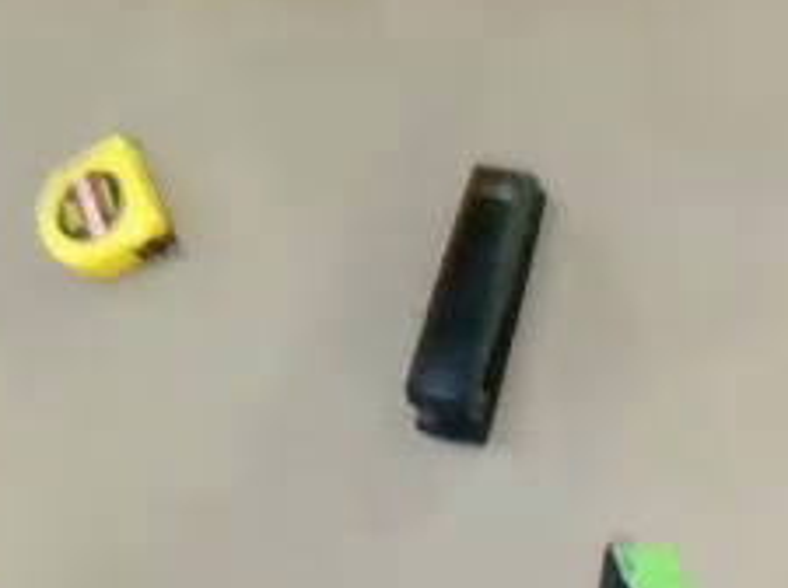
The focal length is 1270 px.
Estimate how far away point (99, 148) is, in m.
0.623
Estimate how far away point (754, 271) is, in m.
0.520
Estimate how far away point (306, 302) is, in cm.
58.4
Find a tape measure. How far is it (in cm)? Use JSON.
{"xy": [103, 222], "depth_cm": 60.8}
